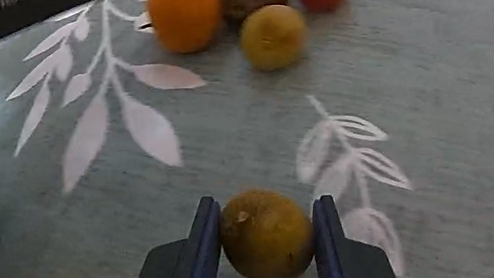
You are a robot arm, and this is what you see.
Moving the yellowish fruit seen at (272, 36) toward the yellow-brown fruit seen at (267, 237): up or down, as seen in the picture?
down

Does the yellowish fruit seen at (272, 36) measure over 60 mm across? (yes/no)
no

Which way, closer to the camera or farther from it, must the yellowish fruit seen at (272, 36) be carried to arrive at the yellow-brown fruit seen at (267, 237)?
closer

